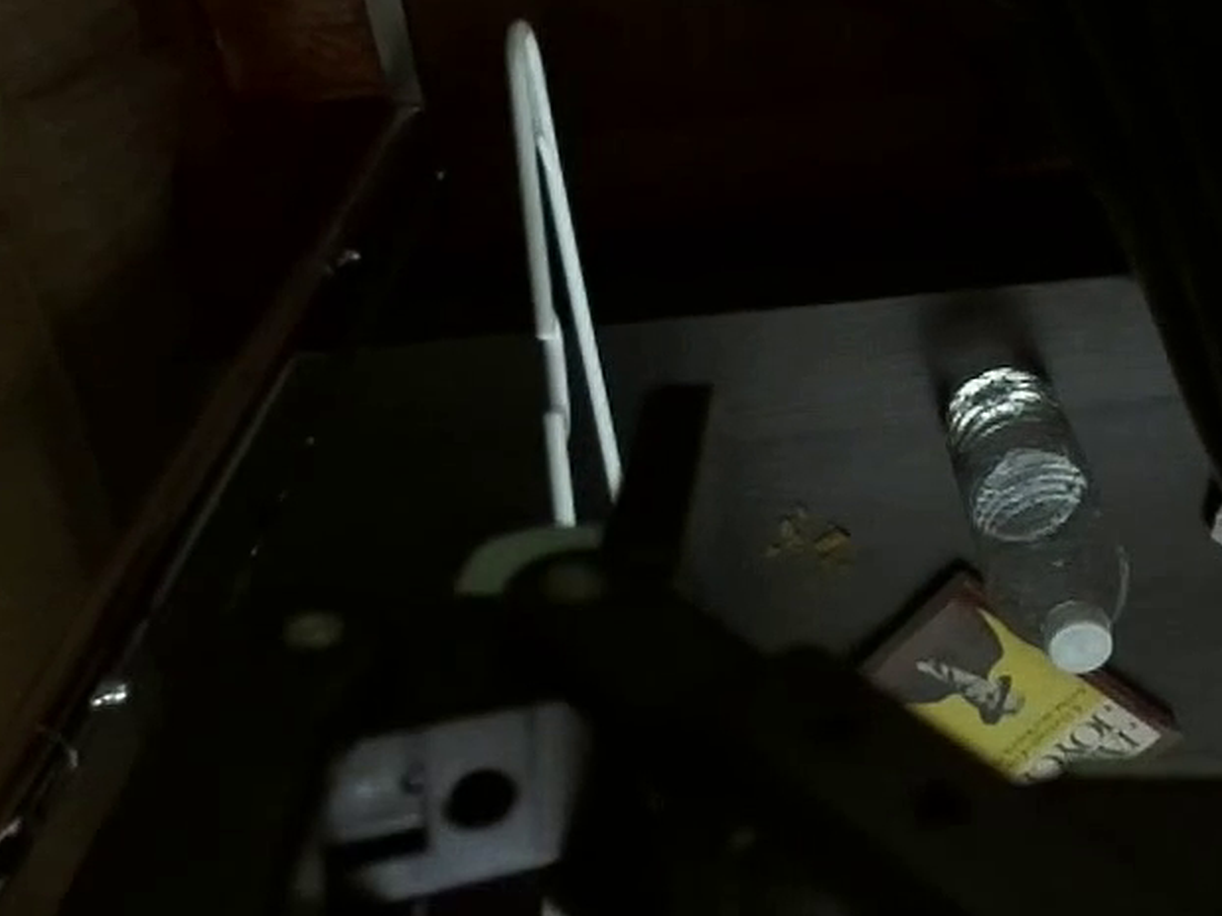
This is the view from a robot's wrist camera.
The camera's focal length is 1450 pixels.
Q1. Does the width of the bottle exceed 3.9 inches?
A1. no

